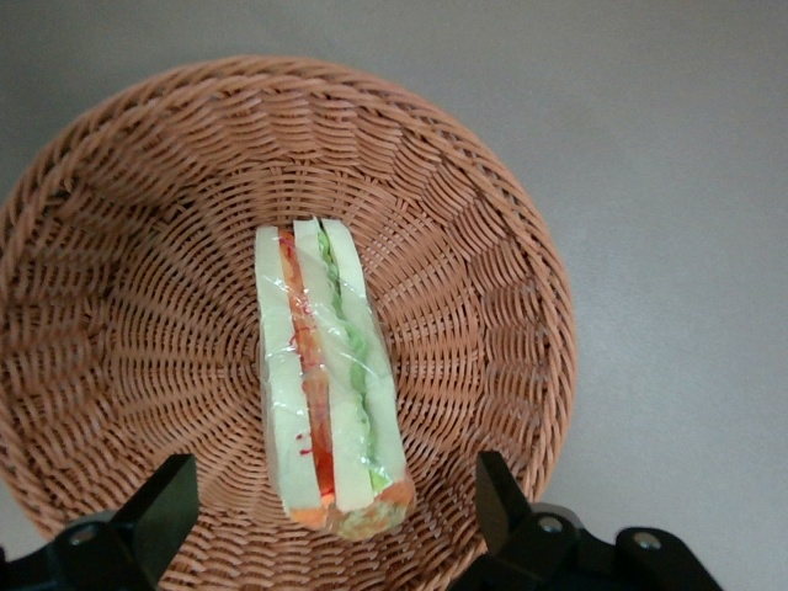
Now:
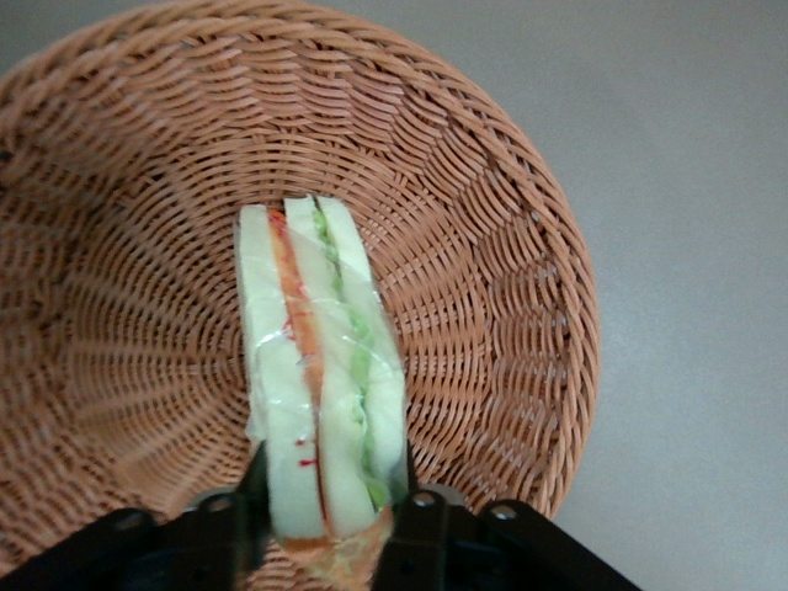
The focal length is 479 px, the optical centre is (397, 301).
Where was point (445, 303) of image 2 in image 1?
[441, 314]
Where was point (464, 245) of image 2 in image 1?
[459, 262]
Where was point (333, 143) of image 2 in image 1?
[341, 173]
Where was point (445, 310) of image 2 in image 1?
[441, 320]
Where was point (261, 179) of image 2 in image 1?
[278, 206]
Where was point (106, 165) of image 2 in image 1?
[145, 196]
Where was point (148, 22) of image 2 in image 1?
[183, 81]
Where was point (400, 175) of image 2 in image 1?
[401, 200]
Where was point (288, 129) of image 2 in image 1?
[302, 161]
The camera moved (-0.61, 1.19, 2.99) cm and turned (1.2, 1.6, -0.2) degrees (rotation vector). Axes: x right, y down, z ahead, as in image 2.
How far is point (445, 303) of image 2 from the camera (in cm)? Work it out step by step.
In image 1: (441, 314)
Lens distortion: small
With the camera's turn undone = (441, 314) rotated by (-1.2, -1.6, 0.2) degrees = (428, 324)
Parallax in y = 324 - 303 = 21 px
Pixels from centre = 324 - 301 = 23 px
Depth = (focal length × move down - pixels from centre × move ahead) / parallax = (479 × 1.19 - 23 × 2.99) / 21 = (570.01 - 68.77) / 21 = 501.24 / 21 = 23.9 cm
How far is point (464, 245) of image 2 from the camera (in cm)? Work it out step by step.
In image 1: (459, 262)
Lens distortion: small
With the camera's turn undone = (459, 262) rotated by (-1.2, -1.6, 0.2) degrees = (445, 272)
Parallax in y = 272 - 245 = 27 px
Pixels from centre = 272 - 301 = -29 px
Depth = (focal length × move down - pixels from centre × move ahead) / parallax = (479 × 1.19 - (-29) × 2.99) / 27 = (570.01 - (-86.71)) / 27 = 656.72 / 27 = 24.3 cm
